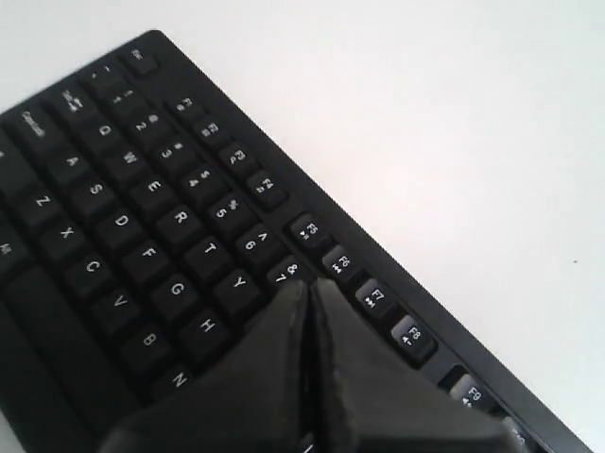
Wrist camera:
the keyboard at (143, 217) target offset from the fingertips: Left: 7 centimeters, up: 0 centimeters and forward: 8 centimeters.
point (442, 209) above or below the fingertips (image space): Above.
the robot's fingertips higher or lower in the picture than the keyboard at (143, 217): Lower.
